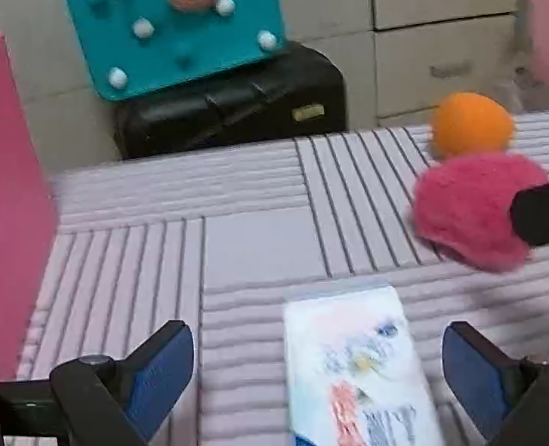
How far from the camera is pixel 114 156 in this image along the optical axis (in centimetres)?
102.8

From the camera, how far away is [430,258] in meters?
0.25

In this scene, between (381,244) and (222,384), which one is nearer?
(222,384)

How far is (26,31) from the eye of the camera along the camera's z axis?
2.828ft

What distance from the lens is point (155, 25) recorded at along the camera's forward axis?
75.5cm

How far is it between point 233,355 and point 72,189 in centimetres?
17.8

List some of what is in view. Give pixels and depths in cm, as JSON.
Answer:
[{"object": "tissue pack", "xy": [364, 388], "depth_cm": 16.5}]

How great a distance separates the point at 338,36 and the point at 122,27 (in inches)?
17.68

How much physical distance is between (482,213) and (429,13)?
94.6cm

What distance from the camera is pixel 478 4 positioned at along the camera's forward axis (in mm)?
1058

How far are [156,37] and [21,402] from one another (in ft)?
2.46

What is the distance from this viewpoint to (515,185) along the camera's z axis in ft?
0.74

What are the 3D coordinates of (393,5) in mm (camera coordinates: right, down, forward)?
(226, -421, 1019)

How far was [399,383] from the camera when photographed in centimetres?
16.4

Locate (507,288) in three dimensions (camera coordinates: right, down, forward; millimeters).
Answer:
(97, 28, 222)

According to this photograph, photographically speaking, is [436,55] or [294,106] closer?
[294,106]

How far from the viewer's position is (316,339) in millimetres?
185

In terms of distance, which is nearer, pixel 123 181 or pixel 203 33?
pixel 123 181
